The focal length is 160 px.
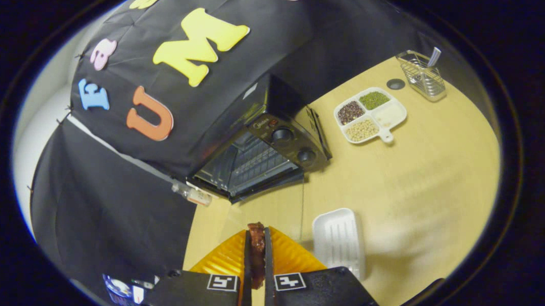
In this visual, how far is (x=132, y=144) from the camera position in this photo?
756 mm

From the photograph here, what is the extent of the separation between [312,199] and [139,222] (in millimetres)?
924

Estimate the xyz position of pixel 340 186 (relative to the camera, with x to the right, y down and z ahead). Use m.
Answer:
(0.134, 0.072, 0.294)

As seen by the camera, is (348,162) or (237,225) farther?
(237,225)

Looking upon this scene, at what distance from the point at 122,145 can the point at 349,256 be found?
1295 millimetres

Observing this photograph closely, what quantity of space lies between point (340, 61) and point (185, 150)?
0.866m

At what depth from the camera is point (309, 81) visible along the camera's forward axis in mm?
544

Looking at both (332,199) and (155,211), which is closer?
(332,199)

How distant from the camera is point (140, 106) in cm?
60.0

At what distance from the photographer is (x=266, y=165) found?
17.29 inches

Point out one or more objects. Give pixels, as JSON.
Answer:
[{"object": "tabletop", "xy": [427, 183]}]

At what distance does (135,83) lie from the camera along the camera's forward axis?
19.96 inches

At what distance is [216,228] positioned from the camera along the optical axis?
503mm

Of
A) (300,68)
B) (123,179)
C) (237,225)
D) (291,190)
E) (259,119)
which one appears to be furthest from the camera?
(123,179)

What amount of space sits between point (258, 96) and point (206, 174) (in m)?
0.298

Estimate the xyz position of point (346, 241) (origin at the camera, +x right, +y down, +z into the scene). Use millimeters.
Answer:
(119, 151, 197)

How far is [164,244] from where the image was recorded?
621mm

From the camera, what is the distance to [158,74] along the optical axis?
506mm
